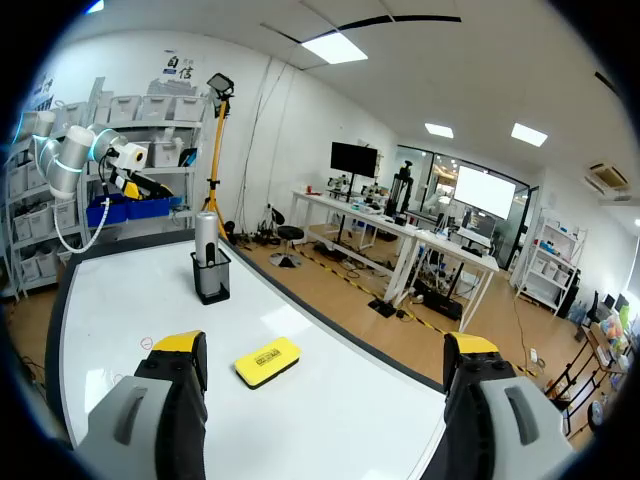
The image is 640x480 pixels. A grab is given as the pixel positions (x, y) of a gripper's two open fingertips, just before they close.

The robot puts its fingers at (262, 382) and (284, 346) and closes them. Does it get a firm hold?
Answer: No

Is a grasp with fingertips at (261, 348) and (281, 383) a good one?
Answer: Yes

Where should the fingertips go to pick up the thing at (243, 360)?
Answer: [[266, 342], [303, 371]]

